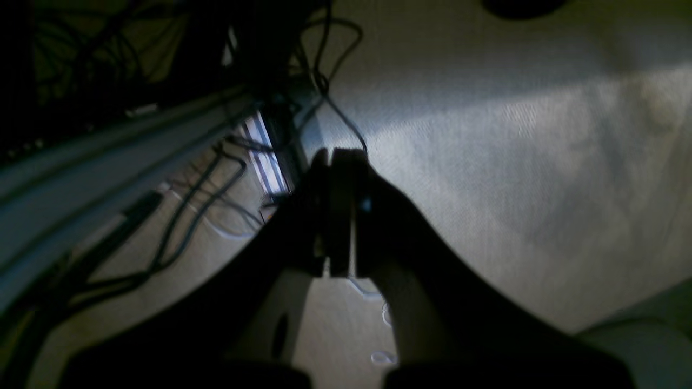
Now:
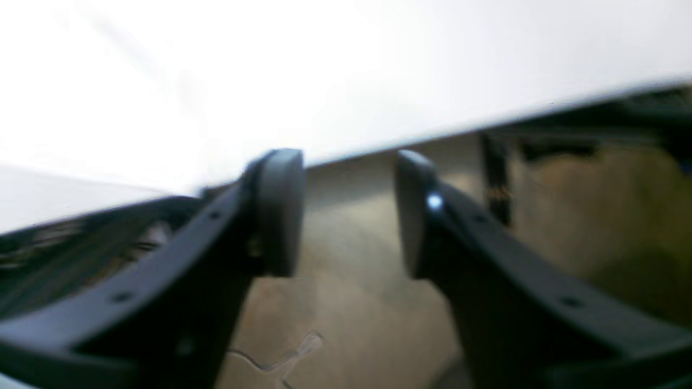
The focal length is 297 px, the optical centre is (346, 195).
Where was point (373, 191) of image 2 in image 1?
[550, 80]
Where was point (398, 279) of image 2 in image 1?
[555, 213]
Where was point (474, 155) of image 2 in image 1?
out of view
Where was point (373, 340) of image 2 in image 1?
[501, 283]
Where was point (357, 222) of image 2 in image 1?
[513, 128]
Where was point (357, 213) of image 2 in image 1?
[516, 115]
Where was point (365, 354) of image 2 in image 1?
hidden
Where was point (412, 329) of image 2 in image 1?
[556, 278]
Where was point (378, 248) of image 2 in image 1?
[536, 169]
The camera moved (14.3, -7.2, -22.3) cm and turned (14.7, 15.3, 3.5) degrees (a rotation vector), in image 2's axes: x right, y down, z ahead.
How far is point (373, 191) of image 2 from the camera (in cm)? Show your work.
In image 1: (550, 80)
Lens distortion: small
With the camera's turn undone = (550, 80) rotated by (-14.7, -15.3, -3.5) degrees = (437, 162)
Disparity in x = 437 - 373 = 64 px
Pixels from centre = 437 - 346 = 91 px
Depth = (focal length × move right - pixels from centre × move ahead) / disparity = (297 × 14.3 - 91 × (-22.3)) / 64 = (4247.1 - (-2029.3)) / 64 = 6276.4 / 64 = 98.1 cm
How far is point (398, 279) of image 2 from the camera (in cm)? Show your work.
In image 1: (555, 213)
Lens distortion: small
With the camera's turn undone = (555, 213) rotated by (-14.7, -15.3, -3.5) degrees = (461, 275)
Disparity in x = 461 - 398 = 63 px
Pixels from centre = 461 - 346 = 115 px
Depth = (focal length × move right - pixels from centre × move ahead) / disparity = (297 × 14.3 - 115 × (-22.3)) / 63 = (4247.1 - (-2564.5)) / 63 = 6811.6 / 63 = 108.1 cm
